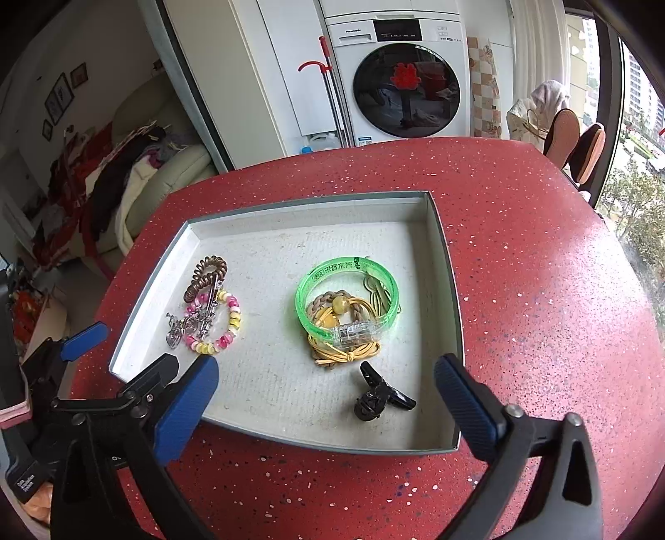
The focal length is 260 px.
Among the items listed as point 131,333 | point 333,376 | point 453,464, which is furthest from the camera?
point 131,333

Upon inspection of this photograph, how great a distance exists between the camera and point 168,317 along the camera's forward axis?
9.42 inches

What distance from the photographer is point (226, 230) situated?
0.29m

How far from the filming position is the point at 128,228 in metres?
0.83

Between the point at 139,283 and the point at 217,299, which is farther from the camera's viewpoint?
the point at 139,283

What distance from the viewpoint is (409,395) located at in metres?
0.15

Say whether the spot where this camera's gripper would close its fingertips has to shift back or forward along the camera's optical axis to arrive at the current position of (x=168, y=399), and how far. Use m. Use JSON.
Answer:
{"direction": "back", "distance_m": 0.060}

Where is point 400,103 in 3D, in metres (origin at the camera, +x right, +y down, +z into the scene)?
(0.339, -0.817, 0.908)

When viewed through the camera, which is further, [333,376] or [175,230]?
[175,230]

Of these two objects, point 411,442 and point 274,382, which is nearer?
point 411,442

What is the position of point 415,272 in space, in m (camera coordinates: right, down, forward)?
(0.075, -0.010, 0.204)

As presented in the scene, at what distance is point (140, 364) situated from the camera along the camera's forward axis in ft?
0.69

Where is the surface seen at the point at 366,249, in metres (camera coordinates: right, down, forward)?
(0.038, -0.032, 0.231)

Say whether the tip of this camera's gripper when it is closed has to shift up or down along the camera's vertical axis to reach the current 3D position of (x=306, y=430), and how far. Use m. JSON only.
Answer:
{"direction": "down", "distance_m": 0.060}

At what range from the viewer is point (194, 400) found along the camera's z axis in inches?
3.15

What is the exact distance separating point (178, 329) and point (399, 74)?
1202 mm

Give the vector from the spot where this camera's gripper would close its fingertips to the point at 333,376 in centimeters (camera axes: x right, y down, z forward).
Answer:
(0.4, 2.7, 3.8)

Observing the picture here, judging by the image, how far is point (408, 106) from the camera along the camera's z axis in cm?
91.3

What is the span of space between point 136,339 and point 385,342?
24.5 cm

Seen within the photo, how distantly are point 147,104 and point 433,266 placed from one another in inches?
66.86

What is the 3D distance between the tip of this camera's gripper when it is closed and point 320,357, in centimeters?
4.3

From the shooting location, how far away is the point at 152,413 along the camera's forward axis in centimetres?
6.1

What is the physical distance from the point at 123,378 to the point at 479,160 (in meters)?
0.52

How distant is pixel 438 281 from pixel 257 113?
97.8 cm

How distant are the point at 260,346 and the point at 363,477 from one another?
0.407 feet

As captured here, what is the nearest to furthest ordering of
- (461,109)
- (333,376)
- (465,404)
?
1. (465,404)
2. (333,376)
3. (461,109)

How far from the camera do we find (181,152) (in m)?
0.91
